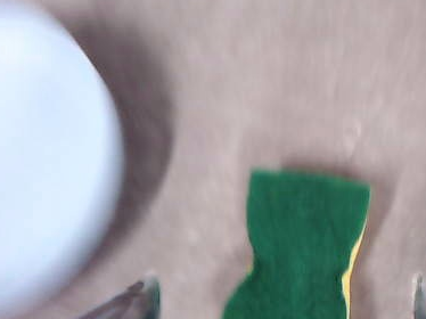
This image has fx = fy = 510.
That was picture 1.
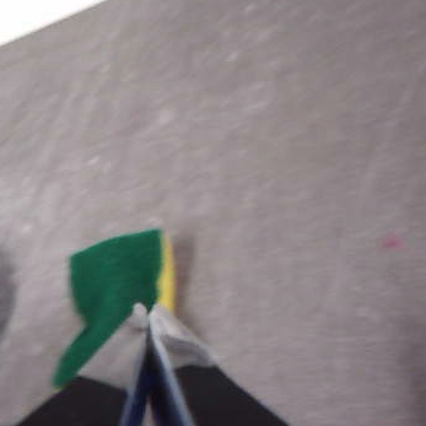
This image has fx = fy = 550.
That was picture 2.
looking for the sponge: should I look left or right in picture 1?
right
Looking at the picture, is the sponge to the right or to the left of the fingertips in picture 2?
left
